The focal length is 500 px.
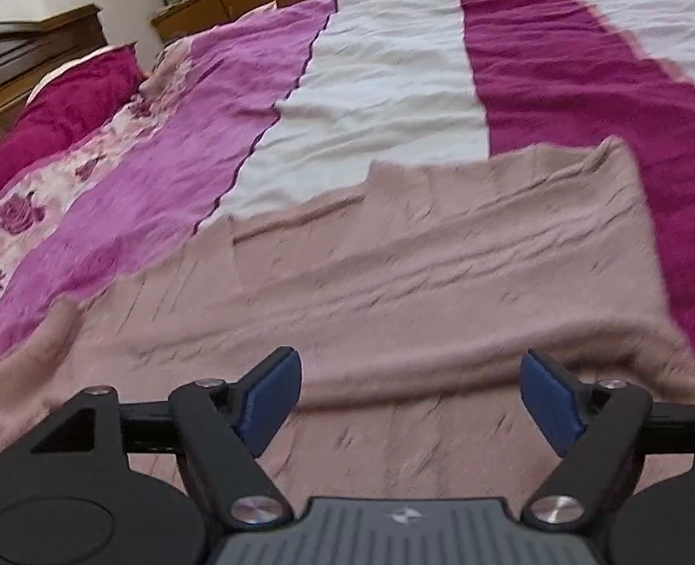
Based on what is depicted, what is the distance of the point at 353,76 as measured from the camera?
70.9 centimetres

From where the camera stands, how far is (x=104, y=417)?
0.080 meters

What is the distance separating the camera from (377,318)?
274 mm

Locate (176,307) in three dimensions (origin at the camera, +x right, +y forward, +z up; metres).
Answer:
(-0.135, 0.386, -0.021)

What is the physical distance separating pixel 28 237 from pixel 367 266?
780mm

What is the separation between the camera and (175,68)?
1251mm

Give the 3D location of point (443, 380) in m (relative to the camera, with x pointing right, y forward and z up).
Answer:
(0.041, 0.215, -0.043)

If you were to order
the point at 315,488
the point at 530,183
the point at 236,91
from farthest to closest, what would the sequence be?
the point at 236,91 > the point at 530,183 > the point at 315,488

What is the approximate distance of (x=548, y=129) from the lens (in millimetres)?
365

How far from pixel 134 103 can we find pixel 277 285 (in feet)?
4.036

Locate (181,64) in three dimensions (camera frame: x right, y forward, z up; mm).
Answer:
(-465, 1237, 575)

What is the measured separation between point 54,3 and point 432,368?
226.3 centimetres

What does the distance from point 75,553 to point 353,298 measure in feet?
0.831

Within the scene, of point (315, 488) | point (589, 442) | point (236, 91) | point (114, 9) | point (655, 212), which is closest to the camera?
point (589, 442)

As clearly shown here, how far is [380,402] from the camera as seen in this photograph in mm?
226

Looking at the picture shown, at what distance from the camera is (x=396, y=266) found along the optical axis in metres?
0.303

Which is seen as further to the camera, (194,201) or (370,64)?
(370,64)

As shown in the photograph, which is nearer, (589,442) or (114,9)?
(589,442)

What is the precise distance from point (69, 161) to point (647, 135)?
46.02 inches

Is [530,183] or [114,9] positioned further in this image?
[114,9]

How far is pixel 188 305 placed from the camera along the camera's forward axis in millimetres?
379

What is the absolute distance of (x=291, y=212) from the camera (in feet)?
1.410

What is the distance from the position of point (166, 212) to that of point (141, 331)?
239mm
